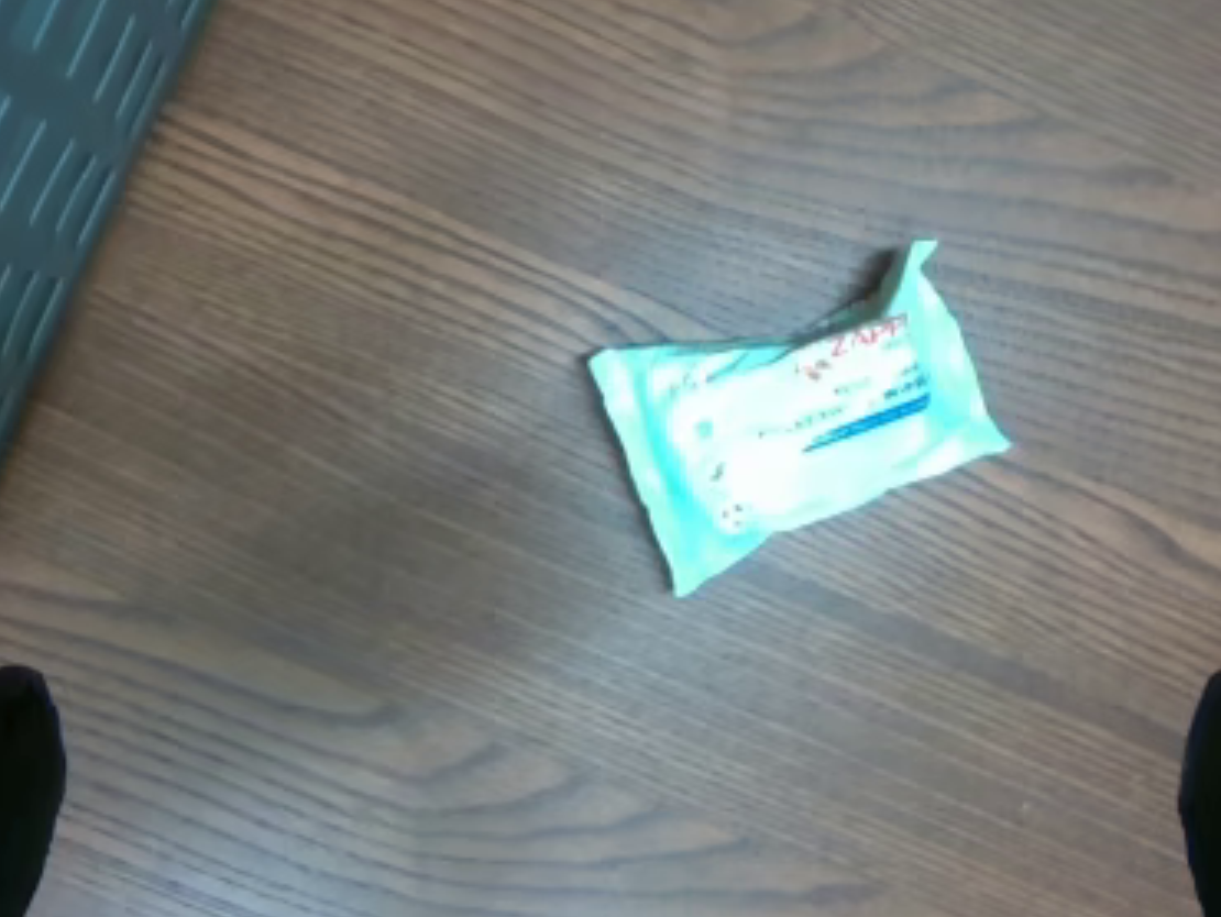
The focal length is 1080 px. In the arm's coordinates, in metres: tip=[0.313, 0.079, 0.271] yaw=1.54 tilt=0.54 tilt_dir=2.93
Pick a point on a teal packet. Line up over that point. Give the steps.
Teal packet: pixel (773, 430)
Going straight down, the gripper lands at: (518, 511)
Offset right in the picture ~ 0.082 m
Offset up in the picture ~ 0.028 m
Picture right, in the arm's axes = (cos(yaw), sin(yaw)) = (cos(1.54), sin(1.54)) = (0.031, 1.000)
Picture up, in the arm's axes = (-sin(yaw), cos(yaw)) = (-1.000, 0.031)
Move = offset right * picture right + offset up * picture up = 0.082 * (0.031, 1.000) + 0.028 * (-1.000, 0.031) = (-0.025, 0.083) m
Goal = tip + move = (0.313, 0.079) + (-0.025, 0.083) = (0.288, 0.162) m
Length of the move = sqrt((-0.025)**2 + 0.083**2) = 0.087 m
Lined up to begin with (within 0.02 m)? 0.087 >= 0.02, so no
